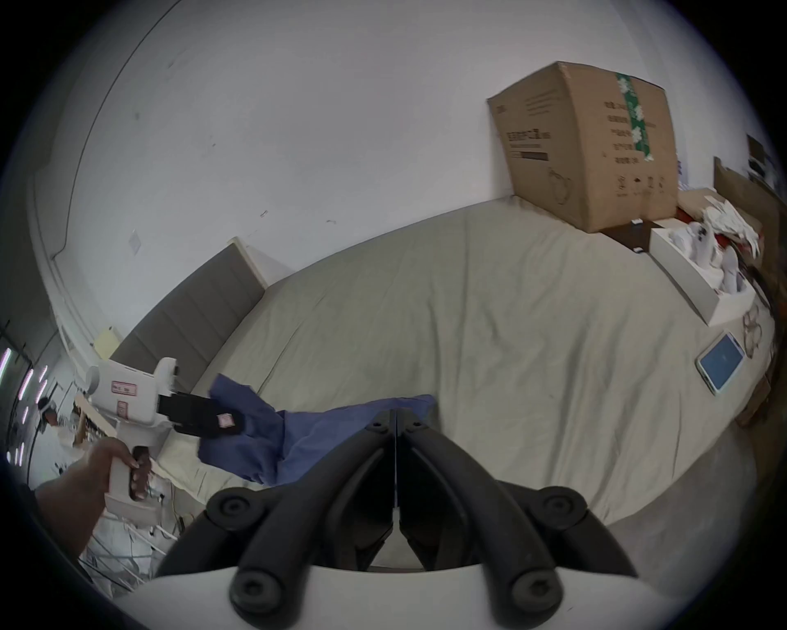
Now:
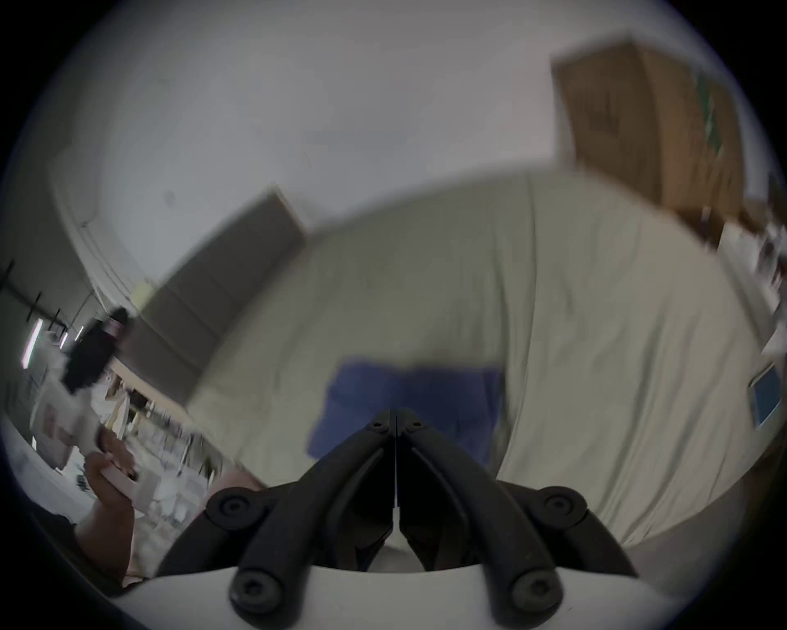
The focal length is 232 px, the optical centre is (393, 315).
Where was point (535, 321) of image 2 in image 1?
[464, 351]
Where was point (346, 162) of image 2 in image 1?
[301, 218]
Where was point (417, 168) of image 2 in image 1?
[367, 222]
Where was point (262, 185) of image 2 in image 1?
[225, 239]
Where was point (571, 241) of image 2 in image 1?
[498, 277]
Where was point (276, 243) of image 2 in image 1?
[237, 297]
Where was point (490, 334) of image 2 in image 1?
[425, 367]
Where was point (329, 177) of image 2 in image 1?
[286, 233]
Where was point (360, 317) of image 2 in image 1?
[314, 364]
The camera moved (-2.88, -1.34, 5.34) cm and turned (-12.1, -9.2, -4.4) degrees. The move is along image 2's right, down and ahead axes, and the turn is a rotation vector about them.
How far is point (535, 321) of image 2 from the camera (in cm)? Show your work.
Same point in image 1: (464, 351)
Lens distortion: too large to triangulate
Estimated depth ≈ 27.1 cm
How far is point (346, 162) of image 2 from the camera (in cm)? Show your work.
Same point in image 1: (301, 218)
Lens distortion: too large to triangulate
Estimated depth ≈ 97.8 cm
